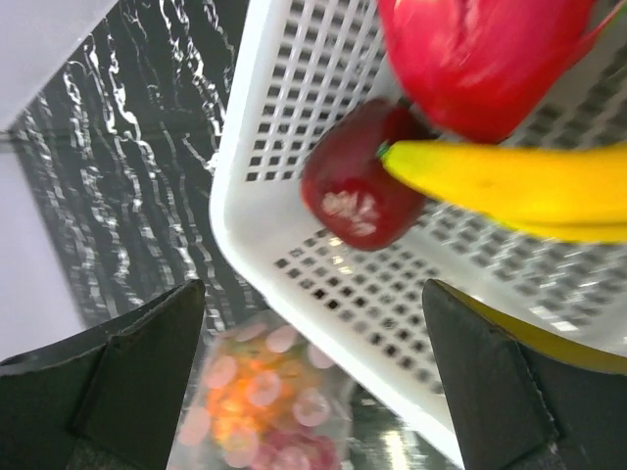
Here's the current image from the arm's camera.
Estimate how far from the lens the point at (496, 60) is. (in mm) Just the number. 145
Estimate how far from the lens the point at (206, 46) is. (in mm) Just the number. 342
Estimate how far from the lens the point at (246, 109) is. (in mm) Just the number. 203
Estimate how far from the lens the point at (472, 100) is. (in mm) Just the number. 158
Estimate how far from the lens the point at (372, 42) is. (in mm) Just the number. 225
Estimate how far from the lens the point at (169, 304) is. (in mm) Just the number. 116
